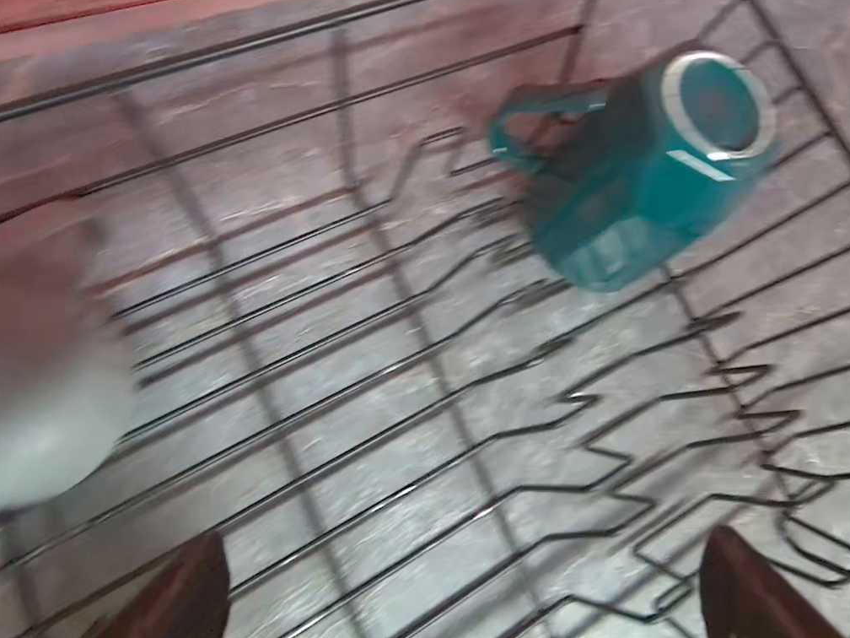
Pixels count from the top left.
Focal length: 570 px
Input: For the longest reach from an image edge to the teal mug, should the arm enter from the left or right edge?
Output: left
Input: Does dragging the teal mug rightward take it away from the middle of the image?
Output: yes
